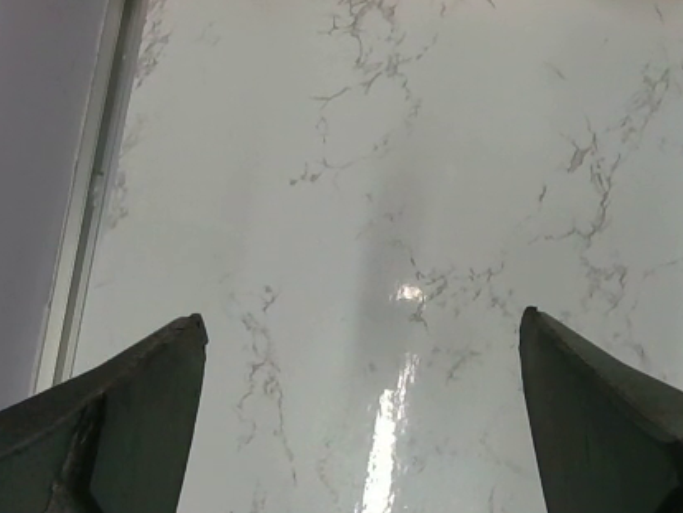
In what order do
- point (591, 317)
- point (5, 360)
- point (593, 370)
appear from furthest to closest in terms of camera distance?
point (5, 360)
point (591, 317)
point (593, 370)

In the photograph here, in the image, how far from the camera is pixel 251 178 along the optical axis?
1.013 ft

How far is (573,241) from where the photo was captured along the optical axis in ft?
0.911

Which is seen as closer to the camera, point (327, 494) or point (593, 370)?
point (593, 370)

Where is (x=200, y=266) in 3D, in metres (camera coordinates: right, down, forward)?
(-0.067, 0.005, 0.312)

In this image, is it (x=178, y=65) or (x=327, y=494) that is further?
(x=178, y=65)

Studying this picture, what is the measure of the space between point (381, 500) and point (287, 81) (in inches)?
7.79

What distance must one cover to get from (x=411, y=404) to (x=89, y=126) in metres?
0.230

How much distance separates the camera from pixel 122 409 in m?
0.102

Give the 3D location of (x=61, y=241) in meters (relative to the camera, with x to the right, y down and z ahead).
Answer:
(-0.156, -0.008, 0.367)

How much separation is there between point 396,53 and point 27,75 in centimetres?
18.7

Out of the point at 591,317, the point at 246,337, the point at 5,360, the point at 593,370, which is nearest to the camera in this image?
the point at 593,370

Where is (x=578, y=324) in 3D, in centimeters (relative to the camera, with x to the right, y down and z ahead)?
(10.2, 2.9, 27.6)

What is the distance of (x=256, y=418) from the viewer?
11.91 inches

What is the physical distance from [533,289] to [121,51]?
0.811ft

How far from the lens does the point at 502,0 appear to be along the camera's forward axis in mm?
289

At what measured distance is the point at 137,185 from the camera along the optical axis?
0.320 metres

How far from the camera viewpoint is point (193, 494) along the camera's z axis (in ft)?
1.006

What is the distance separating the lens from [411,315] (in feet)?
0.953

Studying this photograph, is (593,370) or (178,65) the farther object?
(178,65)

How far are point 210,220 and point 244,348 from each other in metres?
0.063

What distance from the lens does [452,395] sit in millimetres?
285

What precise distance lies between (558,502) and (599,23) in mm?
232
